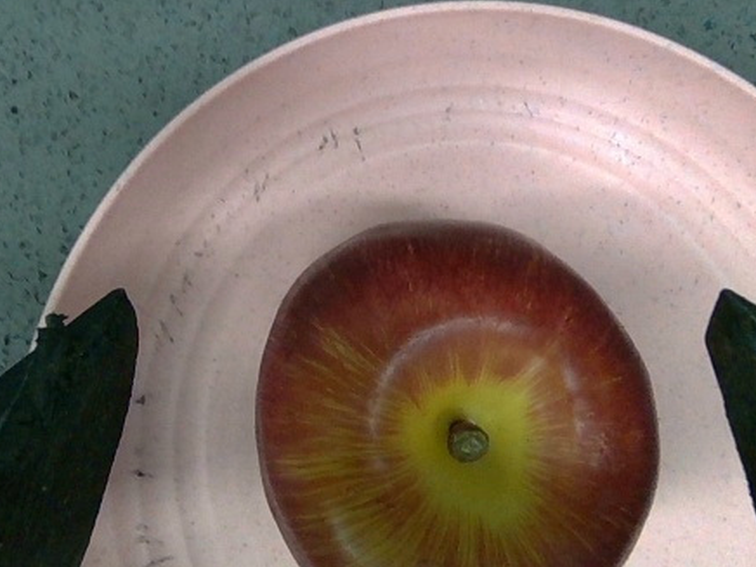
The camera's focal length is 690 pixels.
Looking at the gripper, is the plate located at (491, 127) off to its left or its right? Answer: right
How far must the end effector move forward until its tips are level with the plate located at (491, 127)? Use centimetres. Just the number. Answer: 9.9
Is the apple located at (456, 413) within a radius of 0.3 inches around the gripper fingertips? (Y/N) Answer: N.
